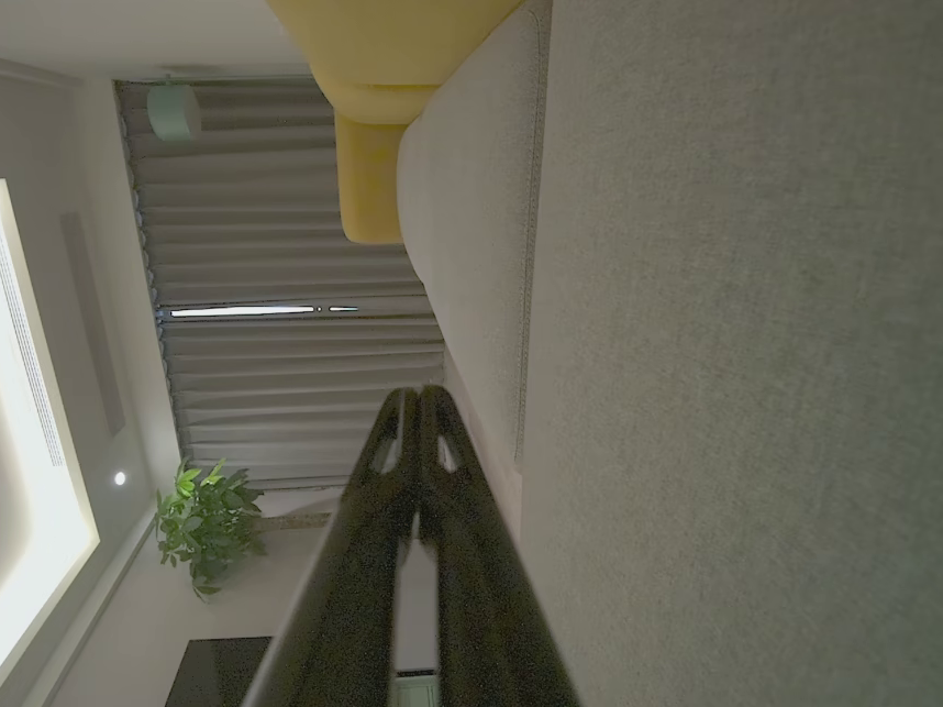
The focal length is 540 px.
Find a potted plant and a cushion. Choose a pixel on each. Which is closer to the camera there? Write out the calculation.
Potted plant: at (204, 521), depth ≈ 325.4 cm
Cushion: at (809, 306), depth ≈ 13.9 cm
Compare the depths: 13.9 < 325.4
Answer: cushion
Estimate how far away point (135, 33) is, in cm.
207.7
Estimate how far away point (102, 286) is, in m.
3.516
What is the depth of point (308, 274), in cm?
367.5
